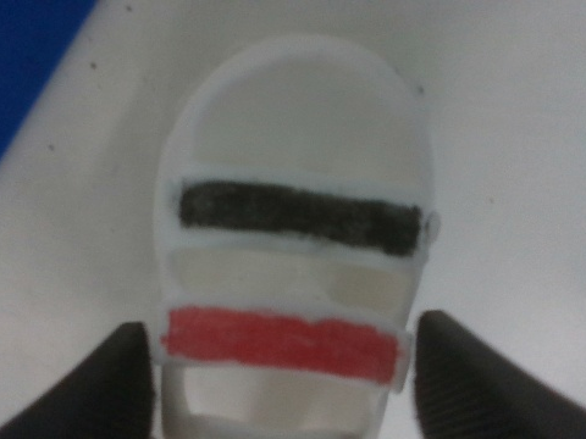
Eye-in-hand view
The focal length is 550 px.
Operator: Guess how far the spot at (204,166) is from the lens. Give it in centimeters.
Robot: The camera sees the spot at (204,166) at a depth of 8.3 centimeters.
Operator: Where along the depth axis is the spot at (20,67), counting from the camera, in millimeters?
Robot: The estimated depth of the spot at (20,67) from the camera is 123 millimeters.
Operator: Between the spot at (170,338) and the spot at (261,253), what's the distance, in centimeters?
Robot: Straight-line distance, the spot at (170,338) to the spot at (261,253): 2.0 centimeters.
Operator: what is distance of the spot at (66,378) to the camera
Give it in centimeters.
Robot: From the lens, the spot at (66,378) is about 9.1 centimeters away.
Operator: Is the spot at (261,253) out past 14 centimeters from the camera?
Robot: no
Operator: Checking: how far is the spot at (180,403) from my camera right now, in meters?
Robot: Along the camera's viewing axis, the spot at (180,403) is 0.092 meters out.
